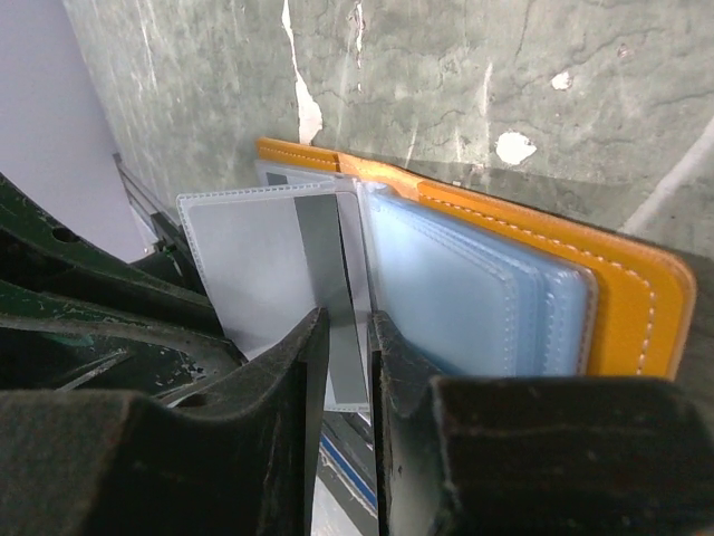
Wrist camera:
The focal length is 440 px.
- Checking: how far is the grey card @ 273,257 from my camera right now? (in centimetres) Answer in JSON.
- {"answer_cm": 14.8}
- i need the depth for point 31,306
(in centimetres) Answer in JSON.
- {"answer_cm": 13.8}
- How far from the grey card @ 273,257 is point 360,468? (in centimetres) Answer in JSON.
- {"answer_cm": 14.2}
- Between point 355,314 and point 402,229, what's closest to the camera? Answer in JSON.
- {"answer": "point 402,229"}
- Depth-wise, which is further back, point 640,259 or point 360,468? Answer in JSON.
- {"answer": "point 360,468"}
